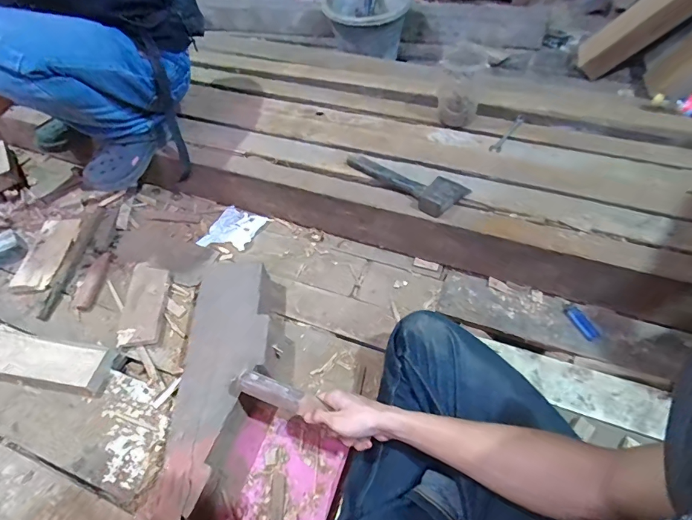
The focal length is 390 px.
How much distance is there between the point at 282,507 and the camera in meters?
0.634

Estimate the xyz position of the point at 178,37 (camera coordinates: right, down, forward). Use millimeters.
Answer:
(-385, -511, 894)

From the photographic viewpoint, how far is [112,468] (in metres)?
0.684

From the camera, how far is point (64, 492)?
0.667m

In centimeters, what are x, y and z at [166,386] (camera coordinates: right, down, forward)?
(-35.0, 24.7, 76.1)

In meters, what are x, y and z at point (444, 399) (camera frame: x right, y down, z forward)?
(0.141, 0.198, 0.555)

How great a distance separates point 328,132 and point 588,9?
1226mm

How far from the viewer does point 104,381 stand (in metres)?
0.787

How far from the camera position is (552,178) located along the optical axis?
84.2 cm

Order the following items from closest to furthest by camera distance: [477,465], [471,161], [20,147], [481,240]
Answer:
1. [477,465]
2. [481,240]
3. [471,161]
4. [20,147]

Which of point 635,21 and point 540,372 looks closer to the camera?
point 540,372

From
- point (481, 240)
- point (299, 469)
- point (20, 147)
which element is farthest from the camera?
point (20, 147)

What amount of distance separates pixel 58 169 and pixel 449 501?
1430 mm

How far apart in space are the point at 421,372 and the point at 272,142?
0.710 metres

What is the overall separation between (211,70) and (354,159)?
2.281 ft

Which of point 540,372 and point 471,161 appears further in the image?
point 471,161

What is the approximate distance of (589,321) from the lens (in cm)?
76.3

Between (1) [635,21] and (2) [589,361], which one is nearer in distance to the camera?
(2) [589,361]

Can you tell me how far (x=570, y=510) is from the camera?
0.409 metres

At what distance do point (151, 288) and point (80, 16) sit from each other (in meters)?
0.545

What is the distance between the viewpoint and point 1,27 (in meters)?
0.619

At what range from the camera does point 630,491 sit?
0.352 metres

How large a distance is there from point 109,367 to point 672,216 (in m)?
1.159
